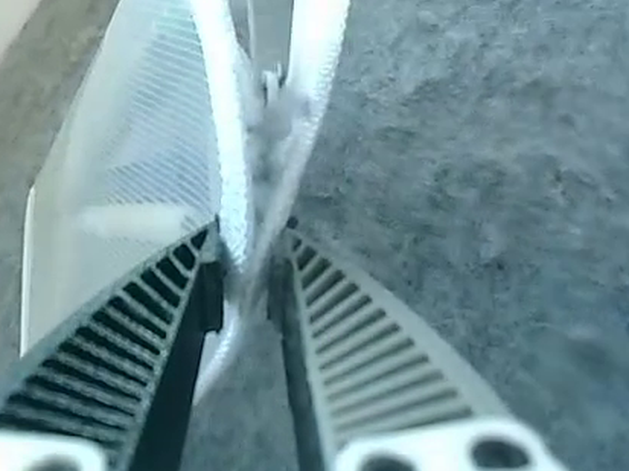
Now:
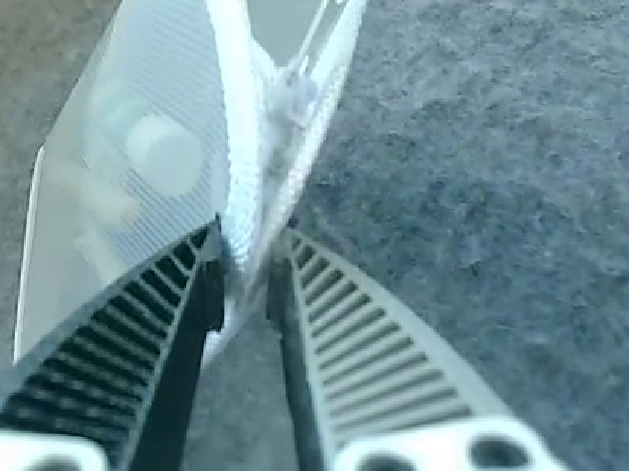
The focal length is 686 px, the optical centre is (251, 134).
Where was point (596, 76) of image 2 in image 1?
[594, 17]
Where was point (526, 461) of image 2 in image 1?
on the gripper
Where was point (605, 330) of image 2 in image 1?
out of view
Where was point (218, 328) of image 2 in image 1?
on the gripper
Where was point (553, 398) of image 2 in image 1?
[611, 399]
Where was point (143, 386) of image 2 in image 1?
on the gripper
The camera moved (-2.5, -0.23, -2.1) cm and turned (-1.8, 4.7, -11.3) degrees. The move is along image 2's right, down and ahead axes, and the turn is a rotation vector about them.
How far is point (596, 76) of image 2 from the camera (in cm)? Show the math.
Same point in image 1: (594, 17)
Lens distortion: small
With the camera's turn undone = (594, 17) rotated by (1.8, -4.7, 11.3) degrees = (545, 62)
Parallax in x = 545 - 596 = -51 px
Pixels from centre = 545 - 251 = 294 px
Depth = (focal length * move right - pixels from centre * move ahead) / parallax = (686 * (-2.5) - 294 * (-2.1)) / (-51) = (-1715 - (-617.4)) / (-51) = -1097.6 / (-51) = 21.5 cm
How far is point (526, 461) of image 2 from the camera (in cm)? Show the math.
Same point in image 1: it moves with the camera, so can't triangulate
Depth by eye ~ 7.5 cm
